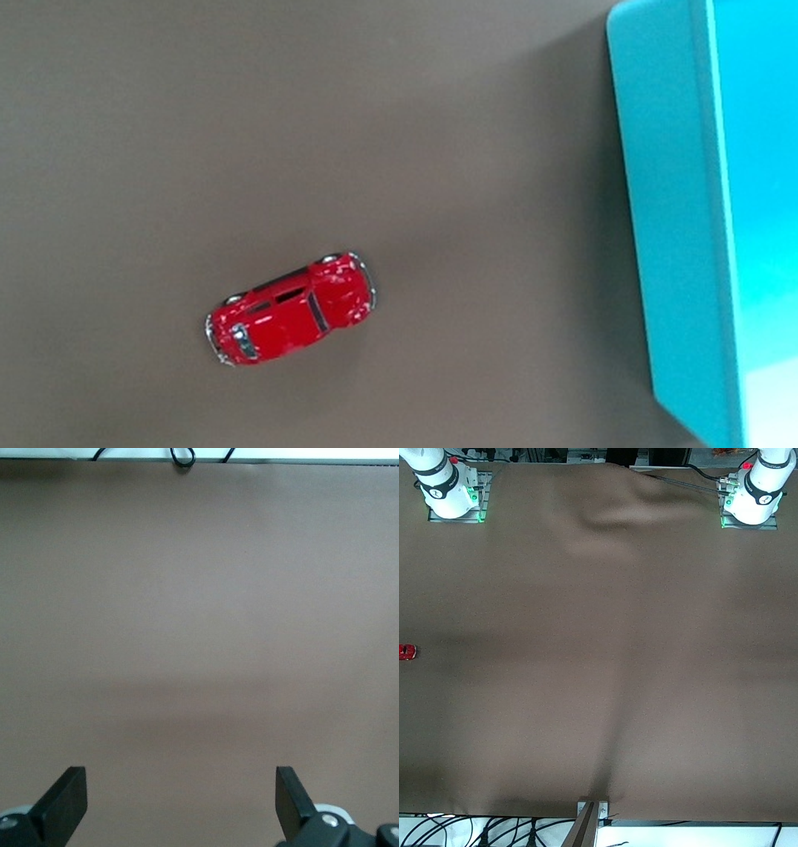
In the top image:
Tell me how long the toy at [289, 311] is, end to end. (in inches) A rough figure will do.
4in
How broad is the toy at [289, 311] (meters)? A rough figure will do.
0.05m
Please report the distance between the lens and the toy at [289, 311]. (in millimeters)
370mm
